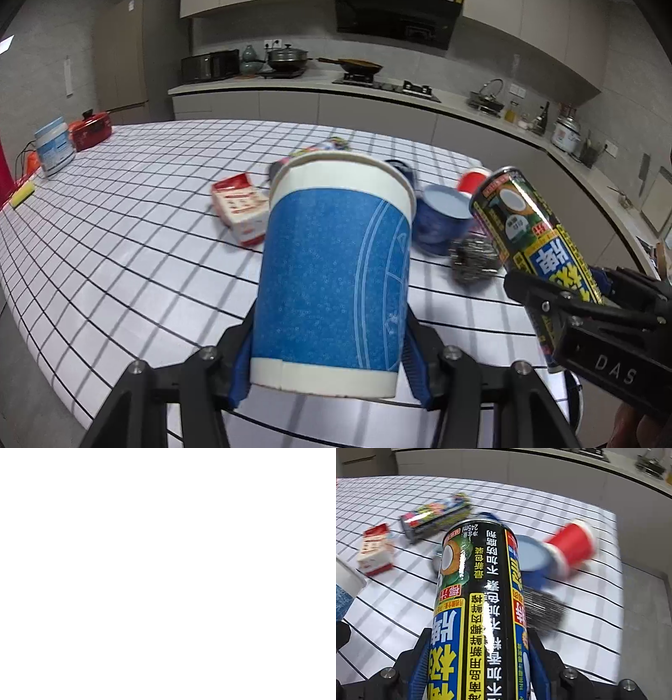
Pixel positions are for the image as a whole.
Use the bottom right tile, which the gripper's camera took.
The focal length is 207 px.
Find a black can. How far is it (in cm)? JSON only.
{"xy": [480, 644], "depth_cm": 8.3}
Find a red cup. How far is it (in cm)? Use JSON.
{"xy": [571, 544], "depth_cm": 24.5}
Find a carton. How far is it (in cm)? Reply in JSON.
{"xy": [376, 551], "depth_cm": 28.1}
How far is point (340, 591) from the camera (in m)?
0.119
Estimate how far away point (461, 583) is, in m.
0.099
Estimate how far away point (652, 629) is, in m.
1.046
